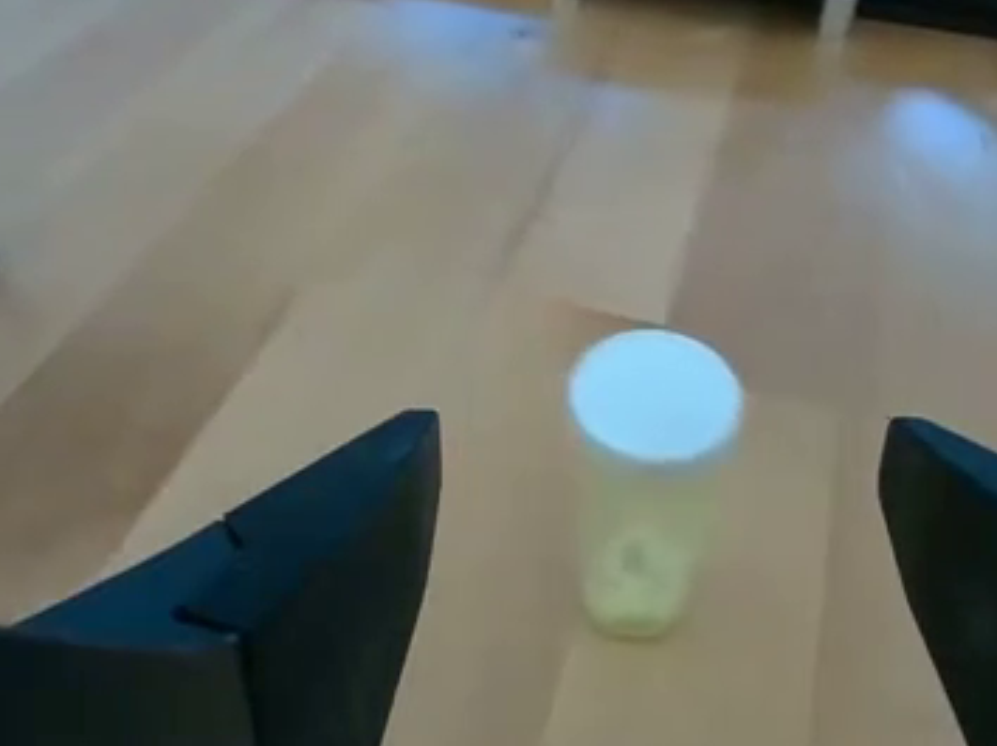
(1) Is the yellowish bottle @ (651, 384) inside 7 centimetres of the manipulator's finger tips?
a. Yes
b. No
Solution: a
